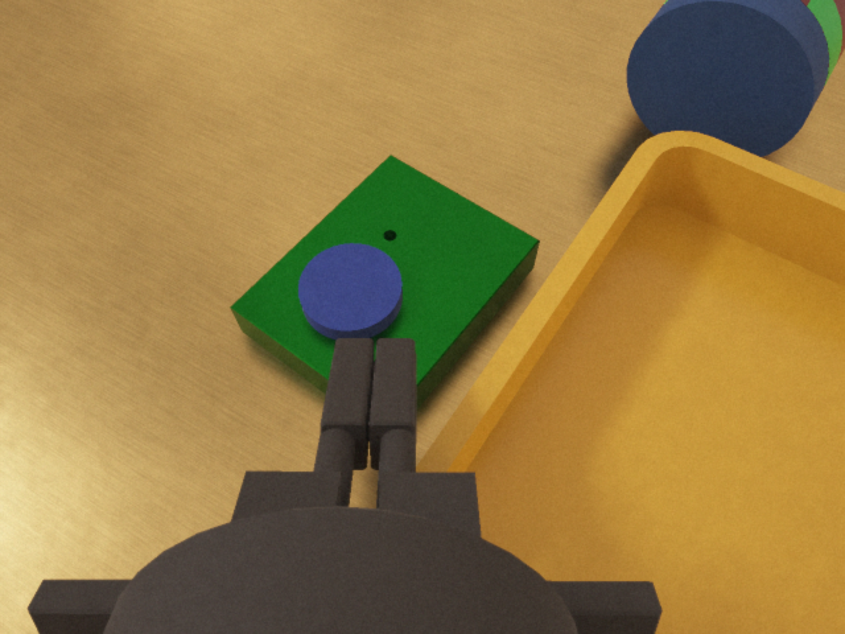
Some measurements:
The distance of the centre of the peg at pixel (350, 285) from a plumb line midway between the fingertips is 3.5 cm.
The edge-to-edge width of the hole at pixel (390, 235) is 0.4 cm.
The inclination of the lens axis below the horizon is 60 degrees.
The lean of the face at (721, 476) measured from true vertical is 90 degrees.
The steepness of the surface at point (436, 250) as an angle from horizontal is 0 degrees.
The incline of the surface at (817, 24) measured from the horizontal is 38 degrees.
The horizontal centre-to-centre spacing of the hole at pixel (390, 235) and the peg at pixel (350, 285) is 2.6 cm.
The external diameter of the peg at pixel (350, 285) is 3.1 cm.
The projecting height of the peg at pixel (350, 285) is 0.7 cm.
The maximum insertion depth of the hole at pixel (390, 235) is 0.3 cm.
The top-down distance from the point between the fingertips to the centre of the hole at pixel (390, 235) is 5.6 cm.
